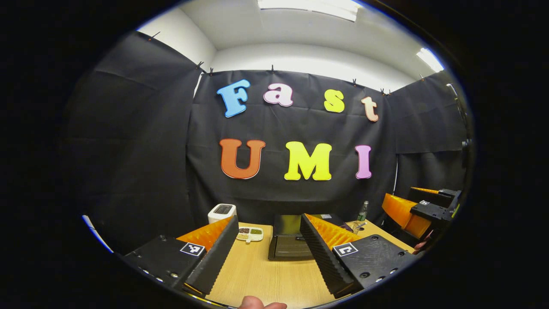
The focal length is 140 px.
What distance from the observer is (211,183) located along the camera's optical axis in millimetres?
833

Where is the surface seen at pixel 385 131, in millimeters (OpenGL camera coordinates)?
(968, 256, -863)

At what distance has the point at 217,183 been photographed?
84.4cm

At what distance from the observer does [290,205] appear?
862 millimetres

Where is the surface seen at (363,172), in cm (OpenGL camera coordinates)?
(68.5, -12.9, -87.4)

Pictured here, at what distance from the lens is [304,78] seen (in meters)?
0.928

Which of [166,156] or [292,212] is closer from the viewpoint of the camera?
[166,156]

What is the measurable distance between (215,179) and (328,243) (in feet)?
2.890

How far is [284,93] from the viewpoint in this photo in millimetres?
909

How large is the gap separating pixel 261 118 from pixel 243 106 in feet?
0.536

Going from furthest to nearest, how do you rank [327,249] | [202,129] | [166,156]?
[202,129], [166,156], [327,249]

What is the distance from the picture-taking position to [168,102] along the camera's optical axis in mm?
583

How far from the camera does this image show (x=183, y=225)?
2.216ft

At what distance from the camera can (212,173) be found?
2.756ft

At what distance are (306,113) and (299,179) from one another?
52.4 cm

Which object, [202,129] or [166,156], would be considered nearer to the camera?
[166,156]

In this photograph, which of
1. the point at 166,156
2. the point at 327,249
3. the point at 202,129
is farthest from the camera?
the point at 202,129

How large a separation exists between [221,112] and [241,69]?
477mm

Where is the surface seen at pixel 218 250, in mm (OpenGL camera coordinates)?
(-40, -78, -72)

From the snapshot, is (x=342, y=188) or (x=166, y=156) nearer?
(x=166, y=156)

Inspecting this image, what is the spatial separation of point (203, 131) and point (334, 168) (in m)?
0.958

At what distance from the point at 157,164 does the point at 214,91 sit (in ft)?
2.352

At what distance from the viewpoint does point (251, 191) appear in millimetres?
866
